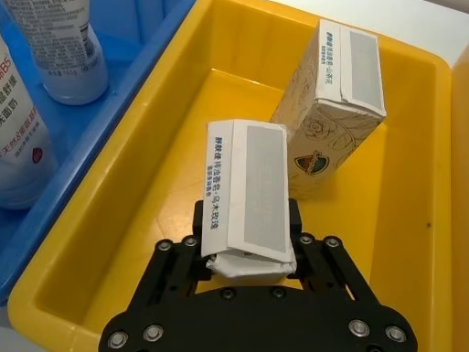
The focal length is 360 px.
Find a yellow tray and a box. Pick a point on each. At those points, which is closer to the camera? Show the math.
Yellow tray: at (226, 67), depth ≈ 29.3 cm
Box: at (330, 109), depth ≈ 15.1 cm
Compare the depths: 15.1 < 29.3
Closer to the camera: box
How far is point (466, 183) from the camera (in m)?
0.182
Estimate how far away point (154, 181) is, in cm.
24.1
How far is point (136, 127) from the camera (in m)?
0.186
